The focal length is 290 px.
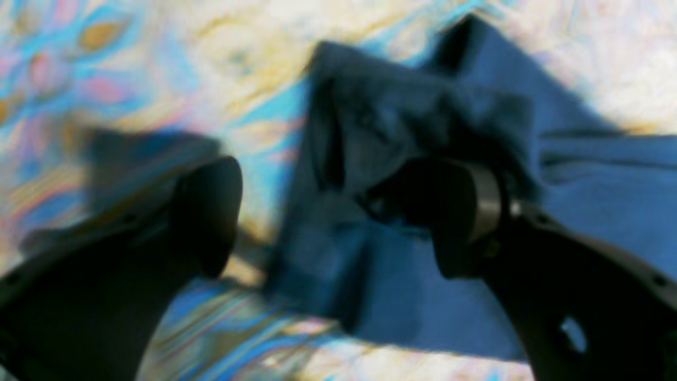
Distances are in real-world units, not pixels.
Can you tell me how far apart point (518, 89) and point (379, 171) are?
0.07 m

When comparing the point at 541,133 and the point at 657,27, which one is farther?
the point at 657,27

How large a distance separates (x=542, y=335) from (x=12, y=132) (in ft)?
0.58

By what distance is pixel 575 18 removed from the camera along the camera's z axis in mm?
145

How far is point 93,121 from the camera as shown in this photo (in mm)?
106

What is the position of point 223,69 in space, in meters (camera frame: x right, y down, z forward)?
(-0.047, -0.049, 0.113)

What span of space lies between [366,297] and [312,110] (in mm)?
91

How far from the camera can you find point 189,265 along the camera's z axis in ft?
0.25

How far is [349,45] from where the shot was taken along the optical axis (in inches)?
4.78

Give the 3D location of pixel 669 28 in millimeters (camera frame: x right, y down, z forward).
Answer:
(190, -96, 161)

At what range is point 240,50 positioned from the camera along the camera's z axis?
0.371 feet

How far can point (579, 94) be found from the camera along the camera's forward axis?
15.4 centimetres

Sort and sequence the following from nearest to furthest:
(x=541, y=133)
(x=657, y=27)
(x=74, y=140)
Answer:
(x=74, y=140)
(x=541, y=133)
(x=657, y=27)

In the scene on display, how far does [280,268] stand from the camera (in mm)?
130

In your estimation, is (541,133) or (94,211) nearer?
(94,211)

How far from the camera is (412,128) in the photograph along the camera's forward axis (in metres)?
0.11

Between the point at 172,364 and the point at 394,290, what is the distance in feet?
0.35

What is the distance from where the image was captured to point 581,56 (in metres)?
0.15

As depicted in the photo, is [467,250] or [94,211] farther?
[94,211]

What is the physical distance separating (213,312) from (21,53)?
0.396 feet

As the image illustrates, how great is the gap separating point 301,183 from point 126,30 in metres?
0.09

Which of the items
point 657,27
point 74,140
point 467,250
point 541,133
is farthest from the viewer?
point 657,27

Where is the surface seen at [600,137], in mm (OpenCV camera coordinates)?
(127, -27, 140)
